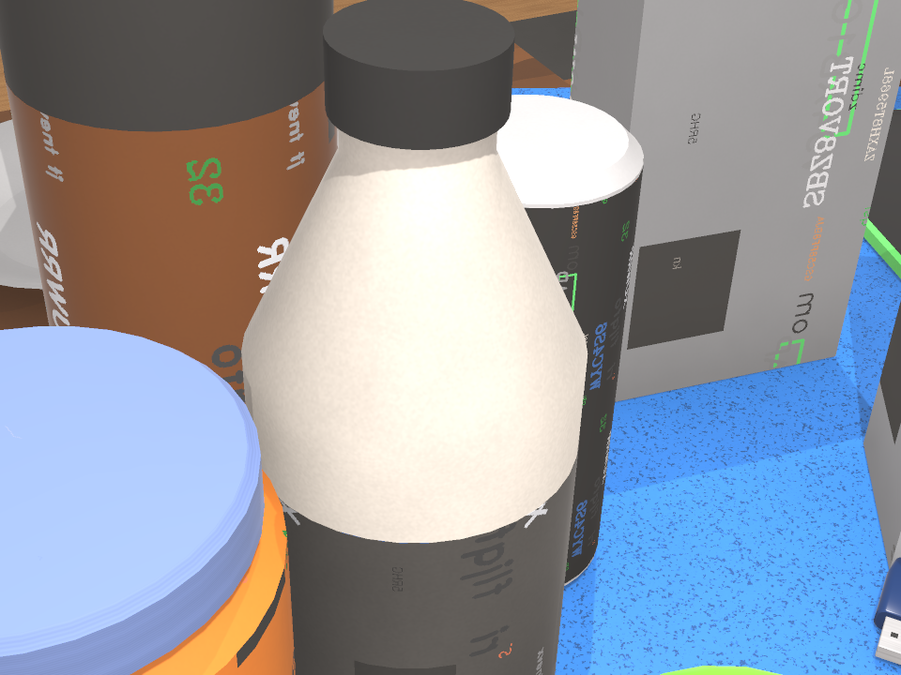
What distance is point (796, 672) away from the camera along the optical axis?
1.195 ft

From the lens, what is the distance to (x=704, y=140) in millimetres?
408

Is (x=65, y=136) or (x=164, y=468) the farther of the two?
(x=65, y=136)

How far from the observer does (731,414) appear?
1.491 feet

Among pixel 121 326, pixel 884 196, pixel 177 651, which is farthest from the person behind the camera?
pixel 884 196

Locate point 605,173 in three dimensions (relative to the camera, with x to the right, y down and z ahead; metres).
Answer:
(0.036, -0.038, 0.311)

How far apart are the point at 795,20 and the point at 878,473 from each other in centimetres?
14.1

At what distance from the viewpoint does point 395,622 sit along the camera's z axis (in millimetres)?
244

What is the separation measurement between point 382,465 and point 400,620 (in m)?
0.036

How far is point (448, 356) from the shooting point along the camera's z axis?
0.219m

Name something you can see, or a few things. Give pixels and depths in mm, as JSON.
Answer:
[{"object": "bottle", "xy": [419, 367], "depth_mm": 218}]

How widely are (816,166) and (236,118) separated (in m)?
0.212

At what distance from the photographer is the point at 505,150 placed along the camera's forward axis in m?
0.318

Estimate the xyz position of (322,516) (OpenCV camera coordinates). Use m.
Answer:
(-0.022, 0.031, 0.234)

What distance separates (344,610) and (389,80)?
0.324 ft

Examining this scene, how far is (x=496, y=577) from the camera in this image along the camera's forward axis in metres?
0.243

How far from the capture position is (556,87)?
662mm

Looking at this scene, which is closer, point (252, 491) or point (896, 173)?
point (252, 491)
